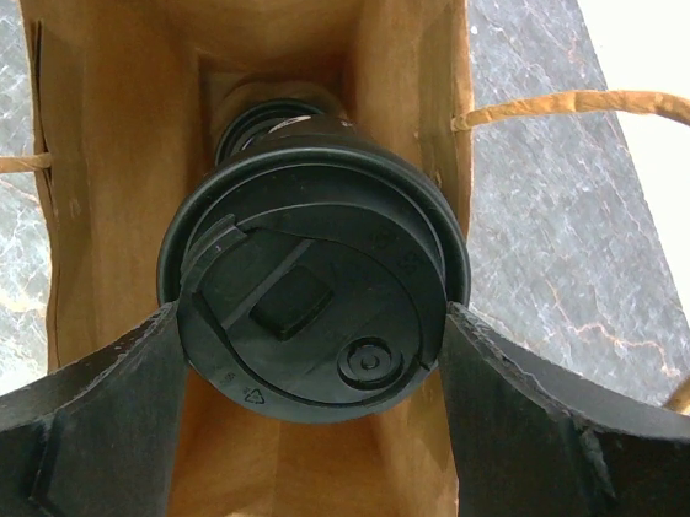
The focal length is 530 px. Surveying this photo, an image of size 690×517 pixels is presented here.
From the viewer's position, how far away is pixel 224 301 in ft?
0.451

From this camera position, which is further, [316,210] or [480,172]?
[480,172]

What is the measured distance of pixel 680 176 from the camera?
2.137 feet

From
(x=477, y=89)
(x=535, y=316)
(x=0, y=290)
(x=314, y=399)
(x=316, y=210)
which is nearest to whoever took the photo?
(x=316, y=210)

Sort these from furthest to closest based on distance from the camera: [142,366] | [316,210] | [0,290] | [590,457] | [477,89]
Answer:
[477,89], [0,290], [316,210], [142,366], [590,457]

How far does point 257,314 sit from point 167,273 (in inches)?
1.11

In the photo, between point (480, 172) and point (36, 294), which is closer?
point (36, 294)

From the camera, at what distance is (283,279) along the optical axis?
5.34 inches

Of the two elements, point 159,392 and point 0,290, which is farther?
point 0,290

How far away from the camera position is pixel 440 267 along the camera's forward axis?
0.472 feet

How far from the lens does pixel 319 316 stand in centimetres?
14.1

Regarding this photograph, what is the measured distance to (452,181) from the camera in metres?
0.182

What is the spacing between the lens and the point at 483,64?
562mm

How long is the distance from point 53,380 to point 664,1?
2.228ft

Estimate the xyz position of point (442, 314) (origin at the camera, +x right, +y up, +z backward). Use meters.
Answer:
(0.026, -0.015, -0.143)

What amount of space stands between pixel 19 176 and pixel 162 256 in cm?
32.7

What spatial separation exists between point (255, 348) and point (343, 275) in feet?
0.106

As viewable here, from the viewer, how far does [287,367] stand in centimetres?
14.7

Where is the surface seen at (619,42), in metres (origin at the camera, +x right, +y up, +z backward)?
(0.317, 0.251, -0.626)

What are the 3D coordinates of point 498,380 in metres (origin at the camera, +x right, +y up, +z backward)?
(0.027, -0.021, -0.094)

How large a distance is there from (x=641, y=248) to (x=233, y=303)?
26.25 inches

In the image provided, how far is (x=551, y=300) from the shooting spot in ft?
2.029

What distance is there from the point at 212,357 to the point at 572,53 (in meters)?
0.610
